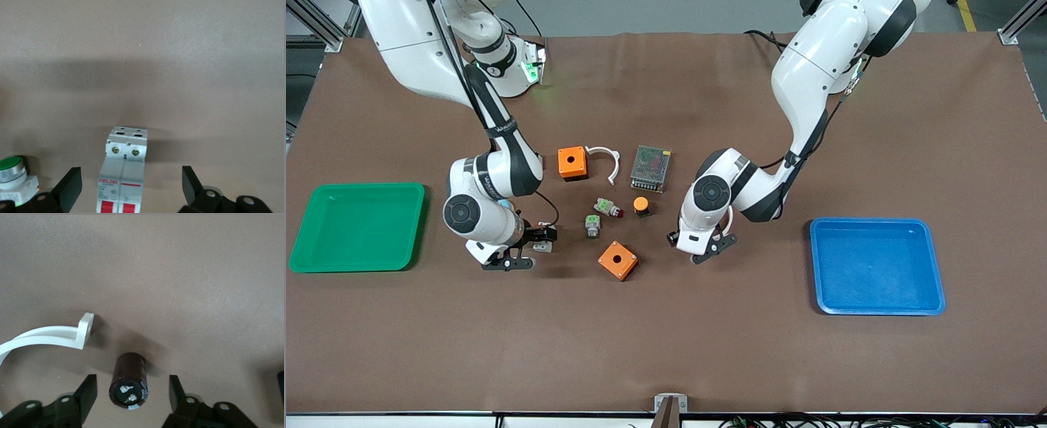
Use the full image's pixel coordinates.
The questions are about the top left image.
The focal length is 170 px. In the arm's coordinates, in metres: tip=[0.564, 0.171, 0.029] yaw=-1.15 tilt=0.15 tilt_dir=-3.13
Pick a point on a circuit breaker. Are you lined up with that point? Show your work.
Circuit breaker: pixel (123, 173)
Where the gripper would land: (131, 169)
Offset right in the picture ≈ -0.005 m
Offset up in the picture ≈ 0.008 m (measured parallel to the ground, though from here the point appears below the landing spot)
Picture right, in the arm's axes = (cos(yaw), sin(yaw)) = (cos(-1.15), sin(-1.15)) = (0.408, -0.913)
Picture up, in the arm's axes = (-sin(yaw), cos(yaw)) = (0.913, 0.408)
Move = offset right × picture right + offset up × picture up = -0.005 × (0.408, -0.913) + 0.008 × (0.913, 0.408) = (0.005, 0.008) m
Target = tip + move = (0.564, 0.171) + (0.005, 0.008) = (0.569, 0.179) m
Distance to move = √(0.005² + 0.008²) = 0.009 m
Lined up (within 0.02 m)? 0.009 < 0.02, so yes
